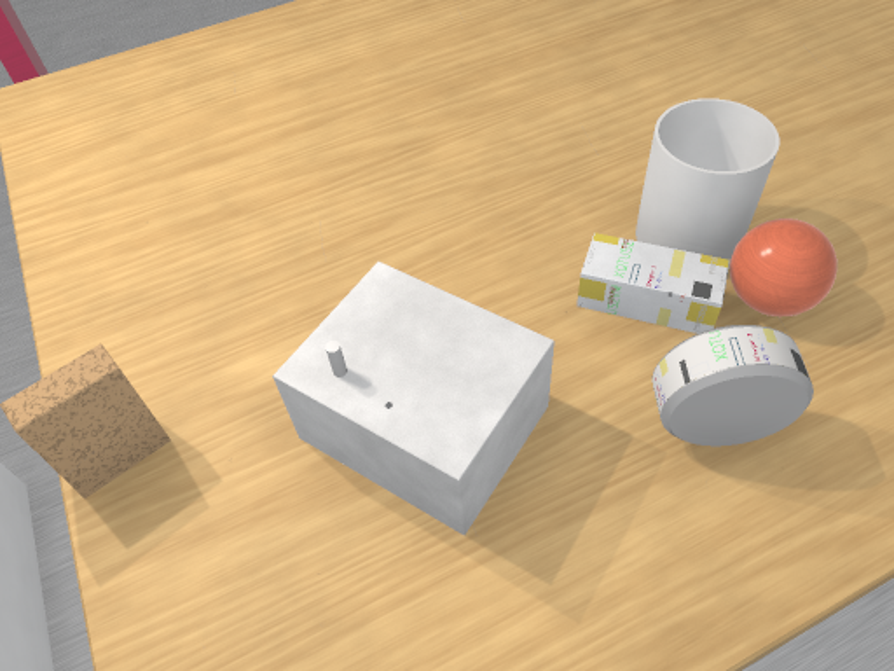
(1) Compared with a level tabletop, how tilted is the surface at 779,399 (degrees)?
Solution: 90 degrees.
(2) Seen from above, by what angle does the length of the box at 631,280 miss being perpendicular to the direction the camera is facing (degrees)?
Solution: 20 degrees.
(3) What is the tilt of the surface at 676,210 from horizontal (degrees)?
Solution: 90 degrees.
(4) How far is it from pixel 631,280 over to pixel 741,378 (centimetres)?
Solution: 12.4 cm.
